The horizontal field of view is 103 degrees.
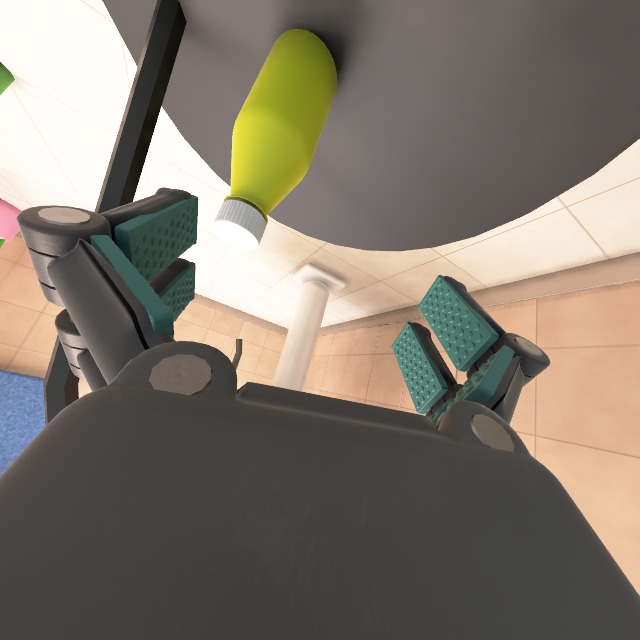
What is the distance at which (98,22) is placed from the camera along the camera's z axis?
0.490m

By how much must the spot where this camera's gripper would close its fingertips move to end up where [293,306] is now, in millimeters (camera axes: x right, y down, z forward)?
(-186, -79, 1682)

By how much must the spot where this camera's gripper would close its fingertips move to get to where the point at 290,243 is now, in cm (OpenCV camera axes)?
(-11.8, -29.8, 91.9)

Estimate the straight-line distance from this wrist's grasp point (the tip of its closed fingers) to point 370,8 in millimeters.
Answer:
191

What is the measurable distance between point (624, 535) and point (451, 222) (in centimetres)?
76.2

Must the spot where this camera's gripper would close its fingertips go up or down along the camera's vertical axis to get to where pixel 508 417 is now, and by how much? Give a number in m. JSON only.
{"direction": "down", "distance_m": 0.042}

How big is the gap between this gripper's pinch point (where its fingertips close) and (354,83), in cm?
19.1

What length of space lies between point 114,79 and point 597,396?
1381 mm

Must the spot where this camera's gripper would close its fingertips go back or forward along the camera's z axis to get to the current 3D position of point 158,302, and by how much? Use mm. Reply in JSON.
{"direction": "back", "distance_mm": 79}

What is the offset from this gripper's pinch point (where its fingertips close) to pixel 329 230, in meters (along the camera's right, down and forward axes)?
(0.018, -0.119, 0.259)

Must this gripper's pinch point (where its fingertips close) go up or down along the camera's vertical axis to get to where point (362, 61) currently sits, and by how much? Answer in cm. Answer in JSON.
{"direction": "up", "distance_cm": 17.6}

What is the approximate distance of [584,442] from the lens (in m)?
0.619

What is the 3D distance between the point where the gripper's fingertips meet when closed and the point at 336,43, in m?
0.192

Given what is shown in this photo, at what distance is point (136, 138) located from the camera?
0.185m

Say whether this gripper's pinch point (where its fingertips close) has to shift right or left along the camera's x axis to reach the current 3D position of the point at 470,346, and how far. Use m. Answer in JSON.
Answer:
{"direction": "right", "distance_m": 0.060}

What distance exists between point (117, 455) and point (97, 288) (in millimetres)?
40

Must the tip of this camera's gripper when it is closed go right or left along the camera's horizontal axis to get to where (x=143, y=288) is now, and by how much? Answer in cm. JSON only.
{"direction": "left", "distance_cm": 3.2}

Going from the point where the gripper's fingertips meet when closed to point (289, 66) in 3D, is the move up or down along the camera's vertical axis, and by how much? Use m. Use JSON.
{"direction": "up", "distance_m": 0.150}

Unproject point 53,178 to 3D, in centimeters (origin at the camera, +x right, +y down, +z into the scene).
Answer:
(-110.4, -58.6, 105.2)

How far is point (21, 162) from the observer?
3.292 ft
